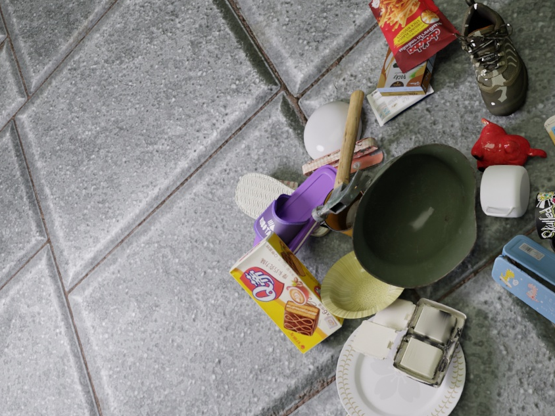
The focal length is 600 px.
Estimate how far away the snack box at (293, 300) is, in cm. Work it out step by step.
Edge pixels: (250, 250), (327, 337)
Real span: about 23.5 cm
Span in pixels = sqrt((327 - 250)^2 + (337 - 250)^2) = 116 px
Distance = focal length * real span / span in pixels = 600 * 23.5 / 116 = 121.6 cm
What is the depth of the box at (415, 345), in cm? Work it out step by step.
Edge pixels: (355, 330), (448, 368)
Real span: about 18.5 cm
Span in pixels = sqrt((448 - 355)^2 + (368 - 330)^2) = 100 px
Distance = focal length * real span / span in pixels = 600 * 18.5 / 100 = 111.0 cm
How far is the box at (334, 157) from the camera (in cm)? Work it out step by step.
Edge pixels: (302, 173), (378, 148)
Real span: about 17.3 cm
Span in pixels = sqrt((378 - 302)^2 + (173 - 148)^2) = 80 px
Distance = focal length * real span / span in pixels = 600 * 17.3 / 80 = 129.8 cm
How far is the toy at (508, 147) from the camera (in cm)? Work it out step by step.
Edge pixels: (481, 121), (546, 153)
Real span: about 13.5 cm
Span in pixels = sqrt((546 - 481)^2 + (153 - 121)^2) = 72 px
Distance = focal length * real span / span in pixels = 600 * 13.5 / 72 = 112.5 cm
